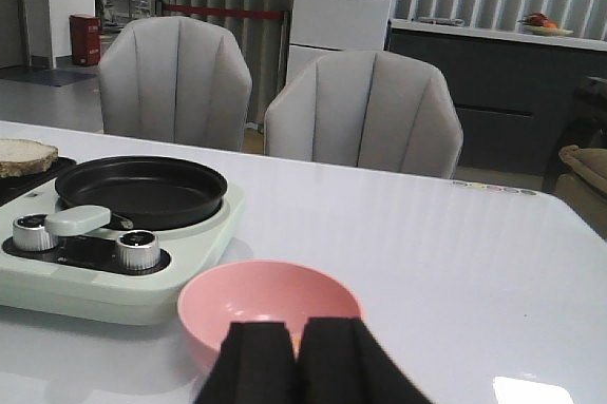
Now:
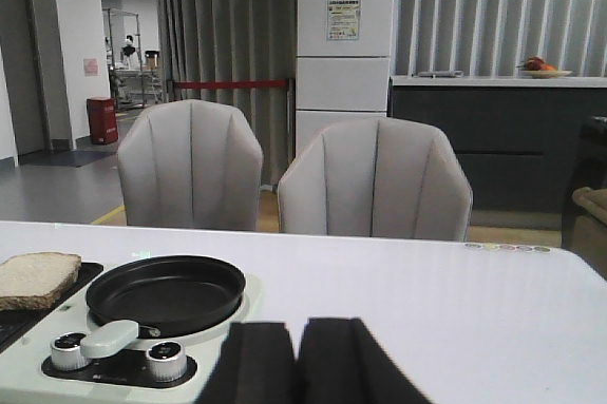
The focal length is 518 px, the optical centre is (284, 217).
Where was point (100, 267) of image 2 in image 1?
[74, 163]
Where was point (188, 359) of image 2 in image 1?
[161, 251]
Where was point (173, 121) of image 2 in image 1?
[160, 37]
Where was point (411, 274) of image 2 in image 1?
[396, 203]
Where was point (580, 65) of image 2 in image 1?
[581, 27]
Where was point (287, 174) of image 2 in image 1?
[276, 101]
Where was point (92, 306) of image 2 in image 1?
[62, 194]
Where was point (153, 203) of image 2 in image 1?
[134, 122]
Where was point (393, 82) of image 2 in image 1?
[392, 25]
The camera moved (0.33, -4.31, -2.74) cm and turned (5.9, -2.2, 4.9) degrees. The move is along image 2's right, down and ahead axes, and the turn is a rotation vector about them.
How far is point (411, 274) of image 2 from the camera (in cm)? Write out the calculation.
In image 1: (396, 203)
Lens distortion: small
Without the rotation = (396, 203) rotated by (-5.9, 2.2, -4.9) degrees = (418, 246)
Disparity in y = 246 - 274 = -28 px
Pixels from centre = 246 - 217 = 29 px
Depth = (focal length * move down - pixels from centre * move ahead) / disparity = (518 * (-4.31) - 29 * (-2.74)) / (-28) = (-2232.58 - (-79.46)) / (-28) = -2153.12 / (-28) = 76.9 cm
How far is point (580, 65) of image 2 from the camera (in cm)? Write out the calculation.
In image 1: (581, 27)
Lens distortion: small
Without the rotation = (581, 27) rotated by (-5.9, 2.2, -4.9) degrees = (582, 57)
Disparity in y = 57 - 65 = -8 px, too small to triangulate
Depth by eye ≈ 344.7 cm
